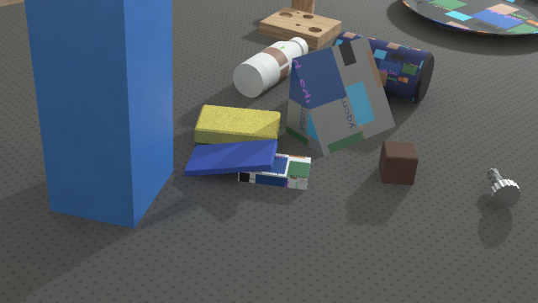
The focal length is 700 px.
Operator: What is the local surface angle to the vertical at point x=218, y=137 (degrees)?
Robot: 0
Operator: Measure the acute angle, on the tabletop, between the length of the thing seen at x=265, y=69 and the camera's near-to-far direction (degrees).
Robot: 28
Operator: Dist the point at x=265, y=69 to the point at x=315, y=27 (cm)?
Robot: 21.3
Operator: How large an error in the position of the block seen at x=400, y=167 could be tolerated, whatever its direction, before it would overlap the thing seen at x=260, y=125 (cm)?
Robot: 11.1
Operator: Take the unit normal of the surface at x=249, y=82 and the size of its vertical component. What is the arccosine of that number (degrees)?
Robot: 90
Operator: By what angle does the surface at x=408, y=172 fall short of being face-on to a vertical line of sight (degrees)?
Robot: 90
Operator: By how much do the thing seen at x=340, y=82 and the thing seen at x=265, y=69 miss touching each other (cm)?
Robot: 7.2
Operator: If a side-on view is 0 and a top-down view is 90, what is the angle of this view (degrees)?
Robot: 32
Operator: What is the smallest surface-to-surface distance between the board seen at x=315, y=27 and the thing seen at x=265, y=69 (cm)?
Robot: 5.8
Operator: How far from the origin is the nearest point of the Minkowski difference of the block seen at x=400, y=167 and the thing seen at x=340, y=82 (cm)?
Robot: 4.8
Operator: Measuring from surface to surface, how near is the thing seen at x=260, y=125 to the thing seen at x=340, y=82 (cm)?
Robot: 0.8
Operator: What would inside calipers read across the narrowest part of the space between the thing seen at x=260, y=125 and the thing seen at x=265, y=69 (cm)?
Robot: 6.6
